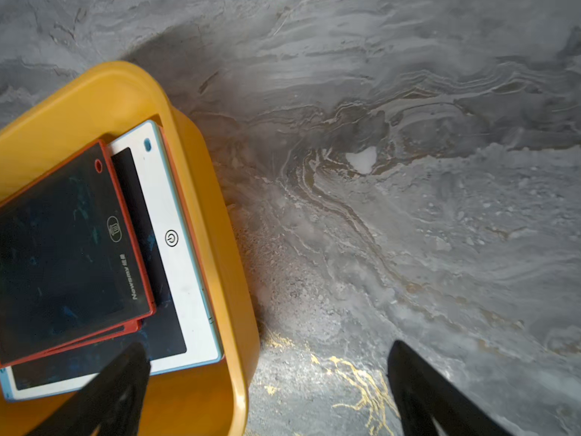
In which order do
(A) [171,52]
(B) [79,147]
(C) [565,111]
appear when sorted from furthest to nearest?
(A) [171,52] > (B) [79,147] > (C) [565,111]

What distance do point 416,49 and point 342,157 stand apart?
3.27 inches

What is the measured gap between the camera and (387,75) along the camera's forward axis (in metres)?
0.185

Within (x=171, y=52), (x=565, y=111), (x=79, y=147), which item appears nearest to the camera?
(x=565, y=111)

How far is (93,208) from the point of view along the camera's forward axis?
0.196 m

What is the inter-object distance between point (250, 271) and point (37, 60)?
1.105 ft

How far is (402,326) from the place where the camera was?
0.186m

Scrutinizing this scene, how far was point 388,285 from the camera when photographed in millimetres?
188

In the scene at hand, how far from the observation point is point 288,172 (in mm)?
202

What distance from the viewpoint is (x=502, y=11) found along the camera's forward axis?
169 millimetres

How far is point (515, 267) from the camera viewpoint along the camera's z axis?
6.77 inches

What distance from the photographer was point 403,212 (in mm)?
185

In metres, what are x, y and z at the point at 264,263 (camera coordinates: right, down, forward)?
(-0.022, 0.035, 0.208)

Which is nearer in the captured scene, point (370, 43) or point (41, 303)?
point (370, 43)

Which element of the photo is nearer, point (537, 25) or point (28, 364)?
point (537, 25)

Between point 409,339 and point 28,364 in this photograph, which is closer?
point 409,339

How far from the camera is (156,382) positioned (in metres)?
0.213

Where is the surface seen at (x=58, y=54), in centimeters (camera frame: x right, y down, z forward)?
(-25.8, -17.0, 25.7)

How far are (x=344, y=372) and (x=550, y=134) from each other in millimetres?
199

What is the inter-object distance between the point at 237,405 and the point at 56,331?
204 mm

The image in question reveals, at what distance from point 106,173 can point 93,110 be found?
0.044m

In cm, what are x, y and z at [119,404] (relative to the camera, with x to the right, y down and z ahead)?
(-4.9, 5.0, 6.8)

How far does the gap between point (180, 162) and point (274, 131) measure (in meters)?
0.089
